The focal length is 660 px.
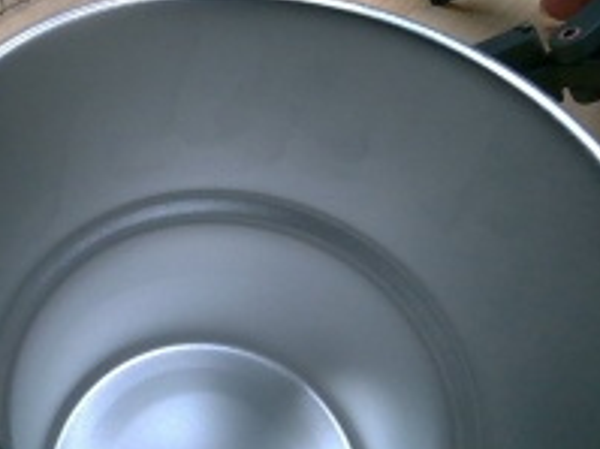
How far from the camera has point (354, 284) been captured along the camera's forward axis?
106mm

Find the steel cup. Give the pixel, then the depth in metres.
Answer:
(278, 305), 0.111 metres

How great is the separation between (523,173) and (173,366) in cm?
6.5

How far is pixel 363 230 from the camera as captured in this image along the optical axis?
4.01 inches

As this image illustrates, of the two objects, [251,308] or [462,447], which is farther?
[251,308]

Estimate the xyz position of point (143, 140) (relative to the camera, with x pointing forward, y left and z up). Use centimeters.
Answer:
(9.0, 2.2, 1.2)

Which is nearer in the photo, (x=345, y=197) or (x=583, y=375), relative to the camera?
(x=583, y=375)

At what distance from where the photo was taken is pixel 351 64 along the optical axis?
3.51 inches

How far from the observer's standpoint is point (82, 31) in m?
0.075

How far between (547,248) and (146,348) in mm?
66

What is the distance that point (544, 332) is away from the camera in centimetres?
8.1

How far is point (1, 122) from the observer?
0.069 metres

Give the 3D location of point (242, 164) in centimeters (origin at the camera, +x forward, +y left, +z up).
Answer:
(9.9, 0.9, 0.9)

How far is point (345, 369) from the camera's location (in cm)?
11.1

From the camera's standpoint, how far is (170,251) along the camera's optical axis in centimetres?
10.3

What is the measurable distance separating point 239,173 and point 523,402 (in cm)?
4.8

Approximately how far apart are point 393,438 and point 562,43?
11.8 cm

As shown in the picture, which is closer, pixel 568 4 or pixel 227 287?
pixel 227 287
